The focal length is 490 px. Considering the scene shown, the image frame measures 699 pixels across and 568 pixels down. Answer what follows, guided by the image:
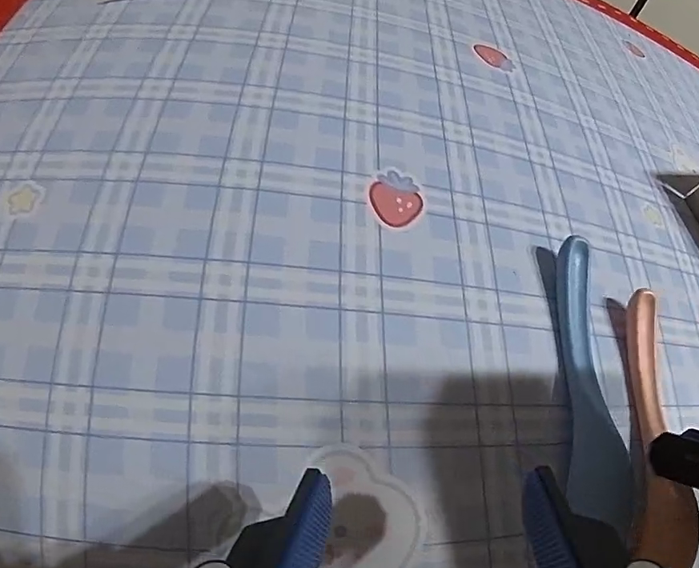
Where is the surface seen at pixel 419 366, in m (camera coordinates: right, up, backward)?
(0.026, -0.030, -0.179)

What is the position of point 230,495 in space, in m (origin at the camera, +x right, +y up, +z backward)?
(-0.039, -0.065, -0.143)

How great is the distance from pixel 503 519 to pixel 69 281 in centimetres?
18.2

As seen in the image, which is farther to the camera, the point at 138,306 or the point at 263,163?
the point at 263,163

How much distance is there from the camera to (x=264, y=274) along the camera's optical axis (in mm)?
182

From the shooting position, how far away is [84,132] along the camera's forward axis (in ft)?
0.637

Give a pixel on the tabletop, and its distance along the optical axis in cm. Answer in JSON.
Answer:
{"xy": [189, 207], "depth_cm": 18.8}

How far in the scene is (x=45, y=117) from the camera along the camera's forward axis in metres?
0.194

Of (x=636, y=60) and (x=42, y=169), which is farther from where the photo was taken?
(x=636, y=60)

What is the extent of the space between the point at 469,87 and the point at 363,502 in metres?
0.233

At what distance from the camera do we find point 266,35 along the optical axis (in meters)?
0.251

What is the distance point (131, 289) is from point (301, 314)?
64 millimetres

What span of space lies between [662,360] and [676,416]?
3.0 cm

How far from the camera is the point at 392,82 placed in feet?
0.834

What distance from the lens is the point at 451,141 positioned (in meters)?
0.243

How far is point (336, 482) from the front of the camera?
5.99 inches

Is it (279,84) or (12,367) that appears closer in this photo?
(12,367)

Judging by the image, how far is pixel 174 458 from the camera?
0.144 m
